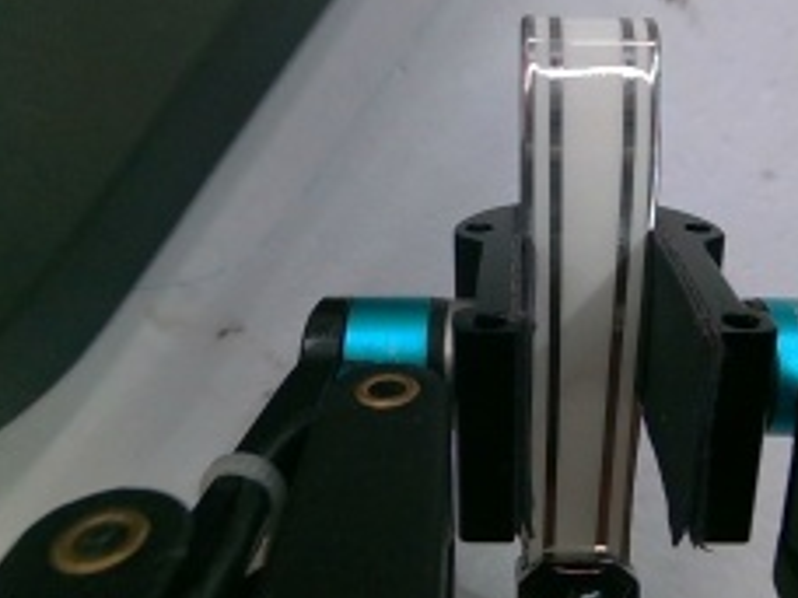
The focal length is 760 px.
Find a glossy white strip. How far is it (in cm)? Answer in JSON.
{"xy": [586, 54], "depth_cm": 8.8}
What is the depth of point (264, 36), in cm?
14.3
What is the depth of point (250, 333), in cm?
14.9
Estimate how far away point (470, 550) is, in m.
0.131
